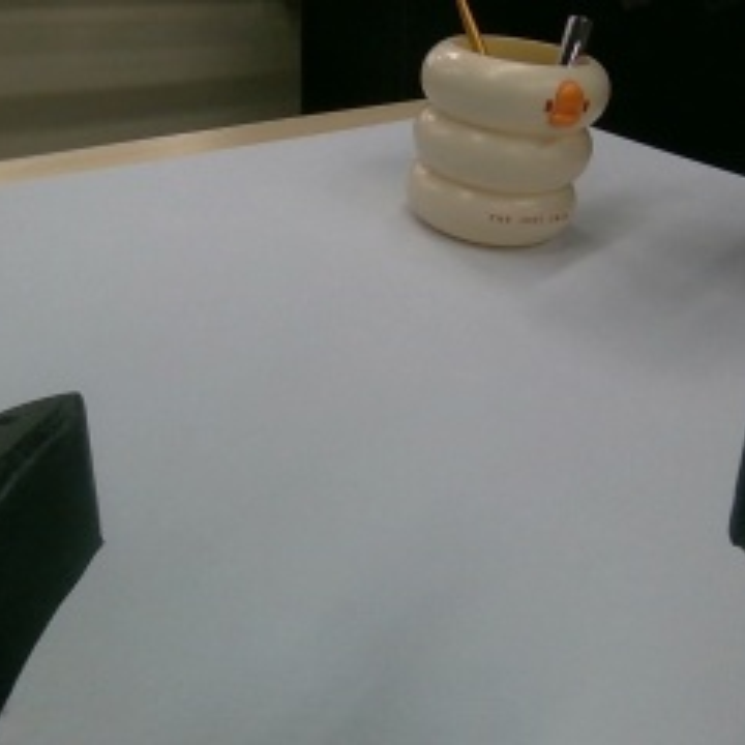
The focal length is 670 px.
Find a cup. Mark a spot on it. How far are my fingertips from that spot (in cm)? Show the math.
Where the fingertips would meet: at (405, 412), depth ≈ 11.2 cm
Cup: at (501, 138), depth ≈ 35.0 cm
Forward = object depth - fingertip depth = 35.0 - 11.2 = 23.8 cm
Right of the fingertips ≈ 7.3 cm
Down from the fingertips ≈ -12.9 cm
Straight-line distance = sqrt(forward^2 + right^2 + down^2) = sqrt(23.8^2 + 7.3^2 + (-12.9)^2) = 28.0 cm
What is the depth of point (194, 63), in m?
1.610
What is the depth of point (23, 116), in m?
1.408
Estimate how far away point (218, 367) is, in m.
0.267
